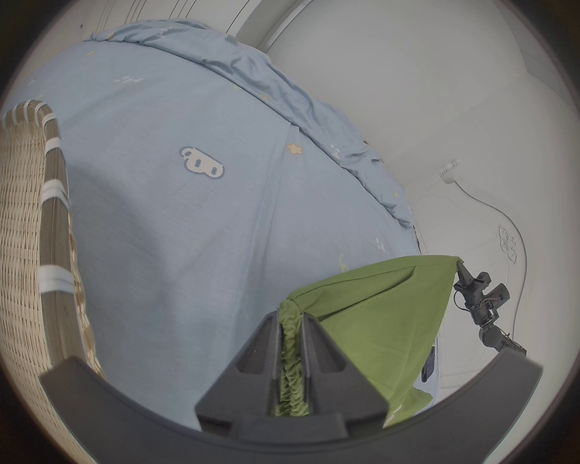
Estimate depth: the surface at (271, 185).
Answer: Roughly 19.6 cm from the viewpoint.
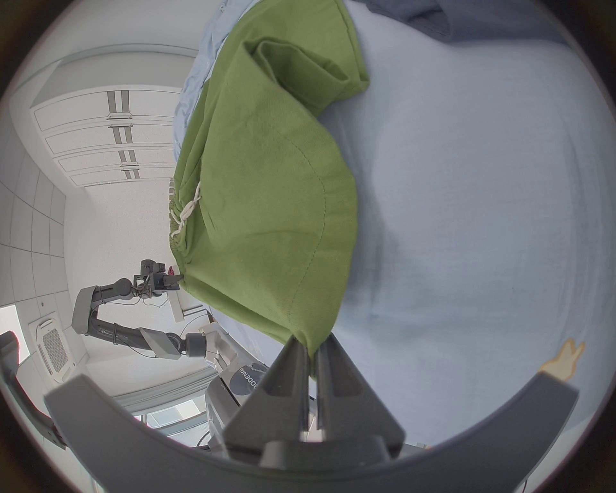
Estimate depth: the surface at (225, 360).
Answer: Roughly 35.3 cm from the viewpoint.
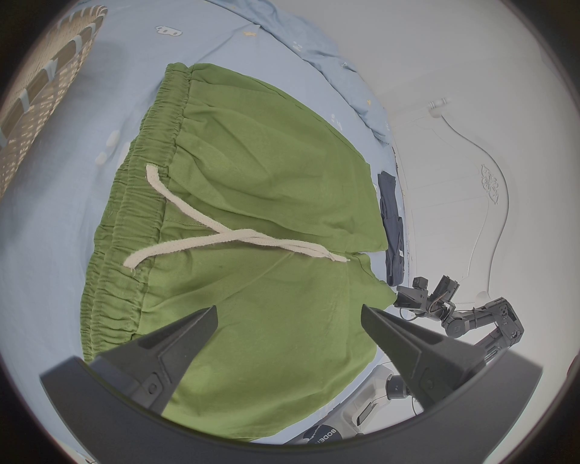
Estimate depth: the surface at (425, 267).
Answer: Roughly 68.5 cm from the viewpoint.
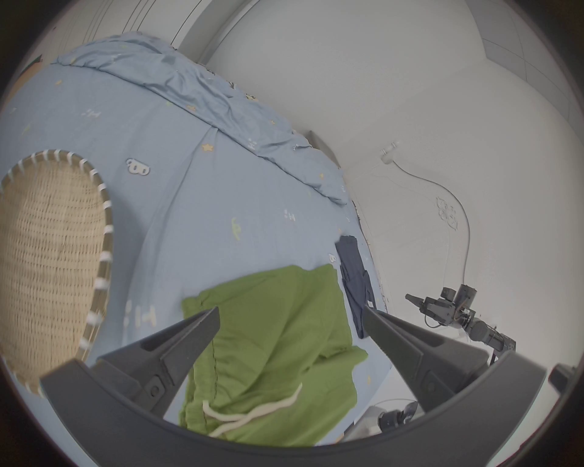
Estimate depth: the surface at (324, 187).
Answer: Roughly 75.2 cm from the viewpoint.
